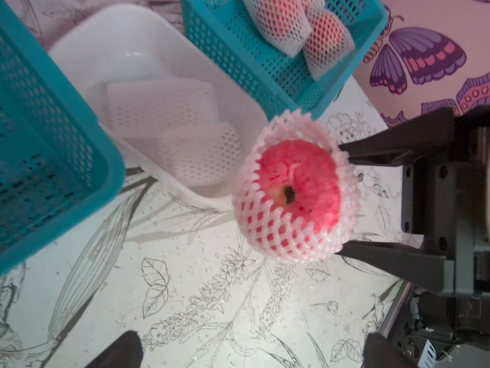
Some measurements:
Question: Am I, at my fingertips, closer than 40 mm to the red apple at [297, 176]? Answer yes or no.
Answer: no

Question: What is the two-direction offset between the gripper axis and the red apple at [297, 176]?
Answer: right by 24 mm, then up by 43 mm

